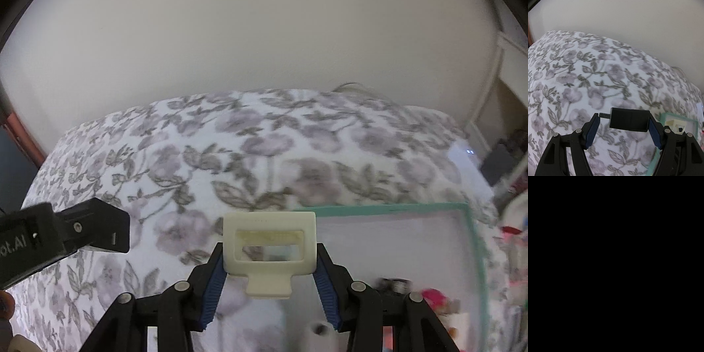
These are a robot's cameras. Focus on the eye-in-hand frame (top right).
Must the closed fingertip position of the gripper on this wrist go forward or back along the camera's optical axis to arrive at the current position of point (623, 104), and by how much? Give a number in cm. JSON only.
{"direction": "forward", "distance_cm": 10.6}

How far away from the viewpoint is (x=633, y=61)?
320 mm

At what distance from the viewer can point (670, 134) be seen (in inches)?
2.15

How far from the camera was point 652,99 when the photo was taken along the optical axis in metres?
0.257

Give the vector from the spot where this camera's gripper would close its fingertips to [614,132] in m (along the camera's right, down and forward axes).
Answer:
(-0.014, 0.073, 0.069)

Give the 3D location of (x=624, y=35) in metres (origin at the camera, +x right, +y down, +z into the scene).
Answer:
(0.038, -0.267, 0.361)

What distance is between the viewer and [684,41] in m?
0.245

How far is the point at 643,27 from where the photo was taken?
293 mm

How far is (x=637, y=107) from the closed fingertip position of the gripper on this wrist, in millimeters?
123

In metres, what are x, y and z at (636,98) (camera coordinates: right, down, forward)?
(0.064, 0.031, 0.249)

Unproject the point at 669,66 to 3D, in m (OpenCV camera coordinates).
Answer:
(0.275, -0.118, 0.359)

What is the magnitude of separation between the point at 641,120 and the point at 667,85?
274mm

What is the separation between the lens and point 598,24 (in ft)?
1.124

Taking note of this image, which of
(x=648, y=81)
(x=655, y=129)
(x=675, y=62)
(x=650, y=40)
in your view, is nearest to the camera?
(x=655, y=129)

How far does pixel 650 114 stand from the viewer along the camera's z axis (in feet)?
0.327

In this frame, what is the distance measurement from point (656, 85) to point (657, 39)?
0.228m

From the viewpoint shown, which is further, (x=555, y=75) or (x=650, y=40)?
(x=650, y=40)

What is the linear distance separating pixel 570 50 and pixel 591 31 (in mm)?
189

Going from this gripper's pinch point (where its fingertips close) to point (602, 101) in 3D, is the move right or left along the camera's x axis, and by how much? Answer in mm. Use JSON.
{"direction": "left", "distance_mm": 46}

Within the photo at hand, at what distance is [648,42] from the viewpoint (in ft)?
1.124

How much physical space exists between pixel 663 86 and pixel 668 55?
196 millimetres

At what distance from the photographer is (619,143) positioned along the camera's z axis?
0.184m

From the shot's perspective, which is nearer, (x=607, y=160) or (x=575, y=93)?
(x=607, y=160)

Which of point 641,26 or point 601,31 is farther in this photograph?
point 601,31

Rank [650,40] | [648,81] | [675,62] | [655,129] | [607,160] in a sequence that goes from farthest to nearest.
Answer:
[675,62] > [650,40] > [648,81] > [607,160] > [655,129]

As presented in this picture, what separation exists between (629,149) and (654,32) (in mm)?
461
